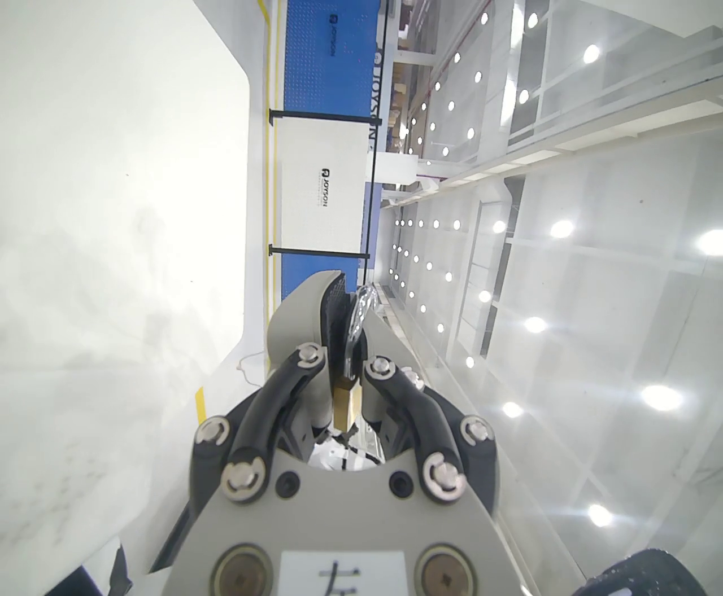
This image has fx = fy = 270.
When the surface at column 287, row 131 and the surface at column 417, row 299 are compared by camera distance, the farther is the surface at column 417, row 299.
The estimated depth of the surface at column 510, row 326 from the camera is 753 cm.
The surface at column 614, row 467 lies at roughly 485 cm from the camera.
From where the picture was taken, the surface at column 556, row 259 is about 643 cm away.
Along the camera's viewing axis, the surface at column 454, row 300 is 1002 cm out.
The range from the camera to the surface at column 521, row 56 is 734 cm.
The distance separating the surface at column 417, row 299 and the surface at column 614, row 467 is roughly 836 cm.
